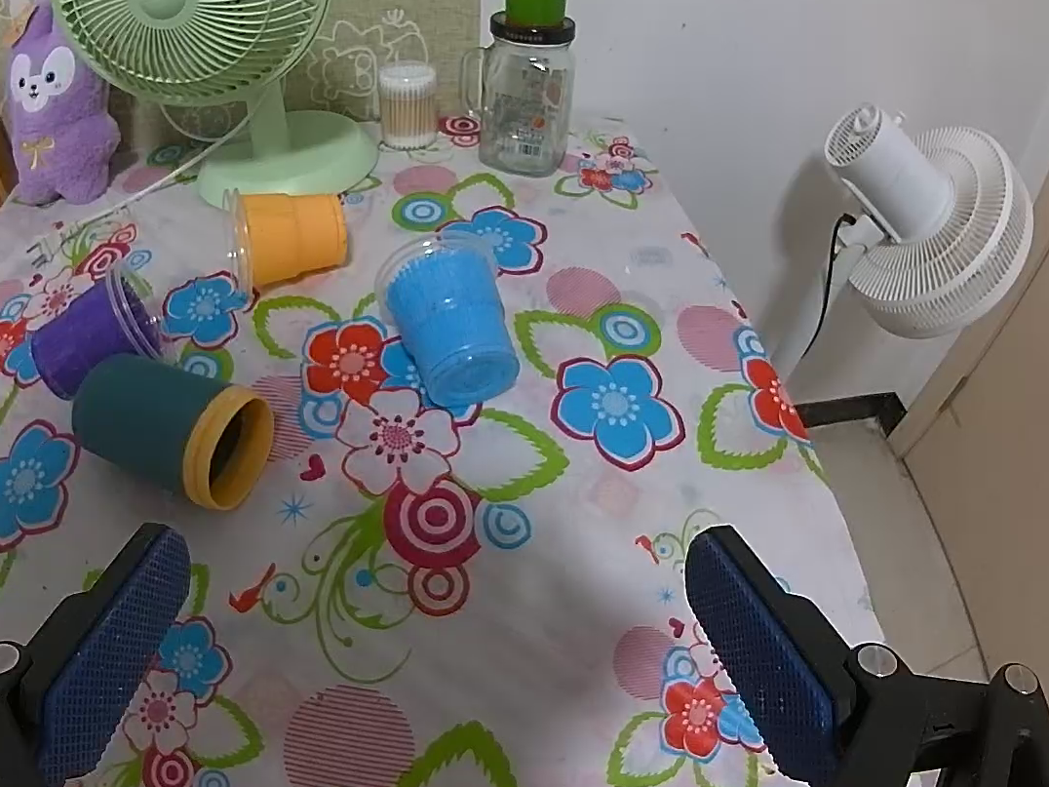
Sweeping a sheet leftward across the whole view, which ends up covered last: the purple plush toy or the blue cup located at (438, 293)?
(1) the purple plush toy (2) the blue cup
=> (1)
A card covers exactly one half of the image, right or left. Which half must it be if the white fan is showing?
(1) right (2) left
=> (2)
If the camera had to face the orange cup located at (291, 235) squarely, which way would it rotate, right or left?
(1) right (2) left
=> (2)
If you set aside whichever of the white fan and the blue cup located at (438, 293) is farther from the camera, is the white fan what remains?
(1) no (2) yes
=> (1)
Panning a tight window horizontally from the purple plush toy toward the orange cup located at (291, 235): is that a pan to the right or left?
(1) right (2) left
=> (1)
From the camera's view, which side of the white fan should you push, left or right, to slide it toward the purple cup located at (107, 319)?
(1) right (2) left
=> (1)
